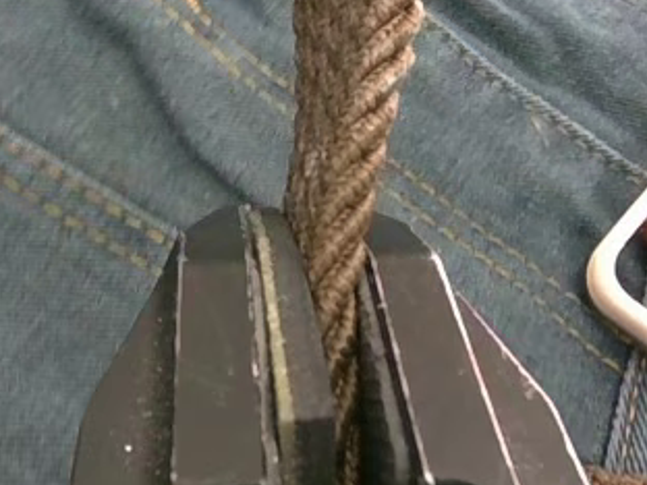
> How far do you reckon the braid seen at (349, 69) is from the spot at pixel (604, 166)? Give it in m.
Around 0.117 m.
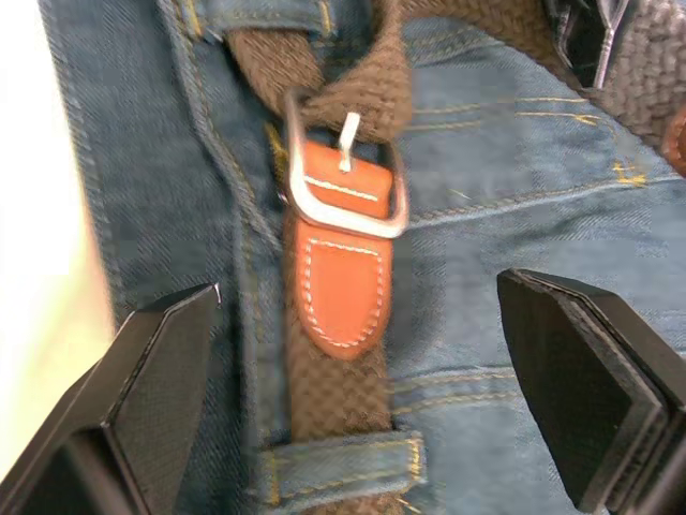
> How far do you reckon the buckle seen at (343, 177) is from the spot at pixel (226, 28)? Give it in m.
Around 0.055 m.
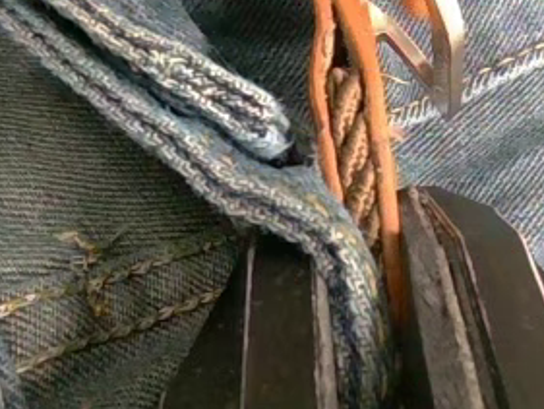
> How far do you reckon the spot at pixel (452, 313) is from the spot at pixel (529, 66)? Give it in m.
Around 0.086 m.
